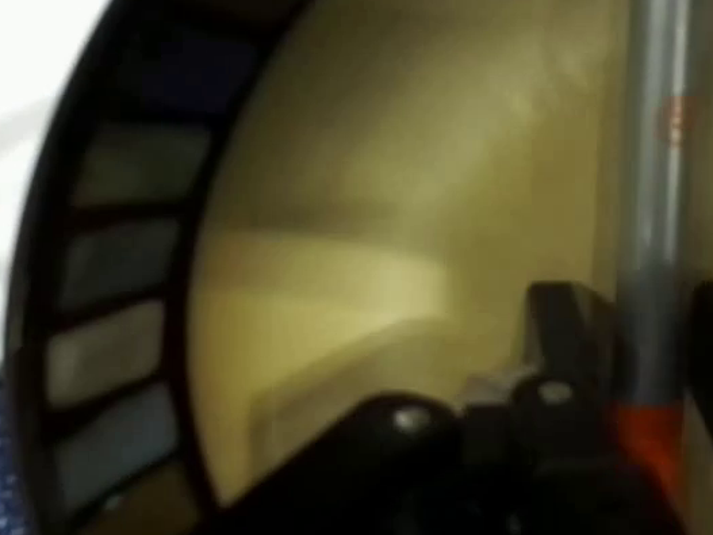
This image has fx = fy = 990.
What is the distance between the camera and pixel x=4, y=69?
[1] 0.113 m [2] 0.182 m [3] 0.069 m [4] 0.043 m
2
Estimate the distance from the camera to pixel x=635, y=155.
[1] 0.259 m [2] 0.157 m
2
Please report the distance between the lens and pixel x=140, y=362.
[1] 0.080 m [2] 0.293 m [3] 0.153 m
3
distance from camera to pixel x=674, y=52?
[1] 0.151 m [2] 0.300 m [3] 0.213 m [4] 0.424 m
1
At what distance from the camera does pixel x=669, y=15 appear?
[1] 0.072 m [2] 0.035 m [3] 0.149 m
3
How much is the distance from pixel x=334, y=163 to pixel x=259, y=174? Use meters.
0.012 m
Camera distance of pixel x=259, y=174?
[1] 0.250 m [2] 0.062 m [3] 0.098 m [4] 0.157 m
4
